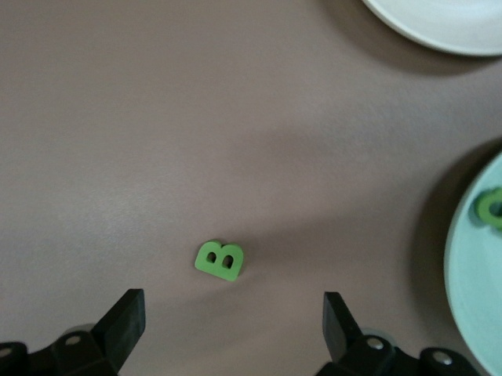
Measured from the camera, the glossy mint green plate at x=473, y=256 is 0.216 meters away.
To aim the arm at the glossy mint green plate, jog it 0.168 meters to the right and 0.011 meters up.
